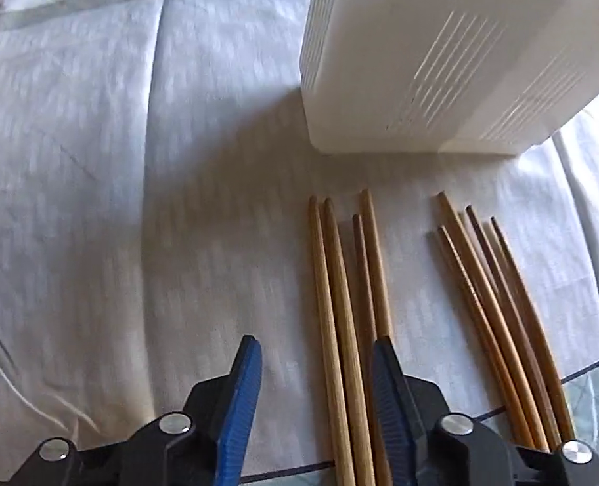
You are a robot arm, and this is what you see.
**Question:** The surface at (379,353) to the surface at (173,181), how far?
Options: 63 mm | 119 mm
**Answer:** 119 mm

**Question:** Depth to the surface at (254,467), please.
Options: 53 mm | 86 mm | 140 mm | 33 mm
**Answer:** 140 mm

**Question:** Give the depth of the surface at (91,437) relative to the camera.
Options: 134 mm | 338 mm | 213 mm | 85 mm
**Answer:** 134 mm

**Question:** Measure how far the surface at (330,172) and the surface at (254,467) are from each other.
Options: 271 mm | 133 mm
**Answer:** 133 mm

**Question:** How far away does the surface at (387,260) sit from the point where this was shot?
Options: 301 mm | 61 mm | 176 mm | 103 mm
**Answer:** 176 mm

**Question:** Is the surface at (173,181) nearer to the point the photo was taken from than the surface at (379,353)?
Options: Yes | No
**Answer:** No

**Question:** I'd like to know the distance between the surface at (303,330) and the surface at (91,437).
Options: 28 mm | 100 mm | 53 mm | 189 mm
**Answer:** 100 mm

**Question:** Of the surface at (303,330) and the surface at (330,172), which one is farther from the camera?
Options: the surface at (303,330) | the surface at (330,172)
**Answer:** the surface at (330,172)

